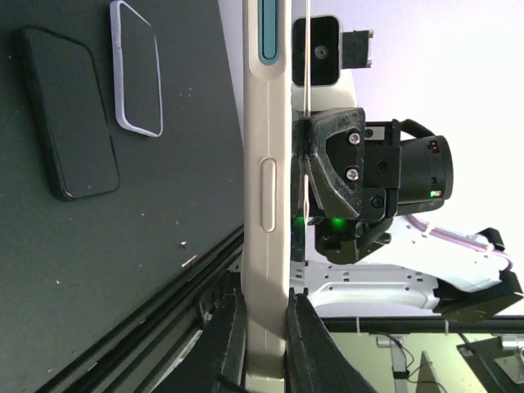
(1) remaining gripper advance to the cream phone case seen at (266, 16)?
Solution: Around 0.016 metres to go.
